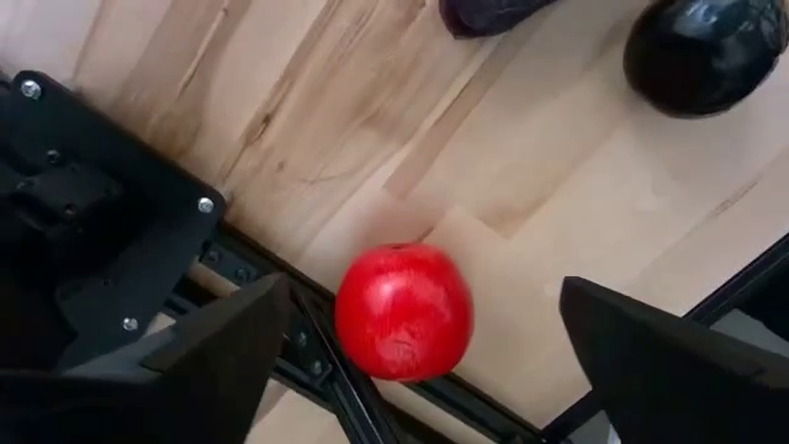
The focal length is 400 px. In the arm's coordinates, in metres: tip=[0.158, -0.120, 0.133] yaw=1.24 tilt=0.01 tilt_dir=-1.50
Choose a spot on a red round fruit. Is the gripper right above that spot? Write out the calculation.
Red round fruit: pixel (403, 312)
Where the gripper would land: (415, 168)
Offset right in the image ≈ -0.007 m
Offset up in the image ≈ -0.066 m
Image right, in the arm's axes = (cos(yaw), sin(yaw)) = (cos(1.24), sin(1.24)) = (0.325, 0.946)
Image up, in the arm's axes = (-sin(yaw), cos(yaw)) = (-0.946, 0.325)
Move = offset right × image right + offset up × image up = -0.007 × (0.325, 0.946) + (-0.066) × (-0.946, 0.325) = (0.060, -0.028) m
New position = tip + move = (0.158, -0.120) + (0.060, -0.028) = (0.218, -0.148) m
Distance to move = √(0.060² + (-0.028)²) = 0.066 m
Lined up (within 0.02 m)? 0.066 ≥ 0.02, so no
